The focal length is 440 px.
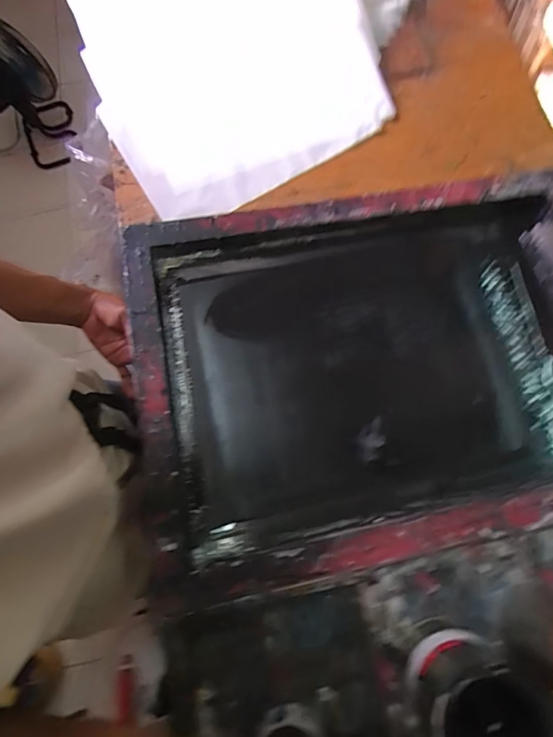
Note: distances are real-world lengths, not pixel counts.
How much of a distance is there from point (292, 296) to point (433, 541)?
1.119ft

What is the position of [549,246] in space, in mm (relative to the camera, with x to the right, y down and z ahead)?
(398, -179, 631)

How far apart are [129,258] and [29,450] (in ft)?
1.083

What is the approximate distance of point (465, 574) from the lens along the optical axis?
549 millimetres

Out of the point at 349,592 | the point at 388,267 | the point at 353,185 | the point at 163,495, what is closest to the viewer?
the point at 163,495

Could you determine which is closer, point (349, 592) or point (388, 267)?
point (349, 592)

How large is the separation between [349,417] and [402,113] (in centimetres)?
51.6

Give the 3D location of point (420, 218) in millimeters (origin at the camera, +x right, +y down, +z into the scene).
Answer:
(210, -220, 626)

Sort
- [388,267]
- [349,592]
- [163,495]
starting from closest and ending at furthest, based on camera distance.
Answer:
[163,495] → [349,592] → [388,267]

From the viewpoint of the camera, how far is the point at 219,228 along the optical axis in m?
0.588

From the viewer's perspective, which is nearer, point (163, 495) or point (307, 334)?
point (163, 495)

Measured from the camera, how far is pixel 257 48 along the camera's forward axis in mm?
994

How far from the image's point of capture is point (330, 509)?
0.524 m

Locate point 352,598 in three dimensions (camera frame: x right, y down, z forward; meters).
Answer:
(0.091, 0.276, 0.550)

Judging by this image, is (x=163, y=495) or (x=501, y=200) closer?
(x=163, y=495)

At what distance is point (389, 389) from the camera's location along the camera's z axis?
55.8cm

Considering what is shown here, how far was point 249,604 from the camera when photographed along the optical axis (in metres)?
0.551

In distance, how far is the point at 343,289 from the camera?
23.75 inches

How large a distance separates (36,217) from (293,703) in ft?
5.384

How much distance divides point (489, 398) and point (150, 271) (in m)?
0.477

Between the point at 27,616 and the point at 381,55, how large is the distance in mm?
885

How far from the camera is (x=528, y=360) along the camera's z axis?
606 mm

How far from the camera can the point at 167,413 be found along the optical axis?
52.9 cm
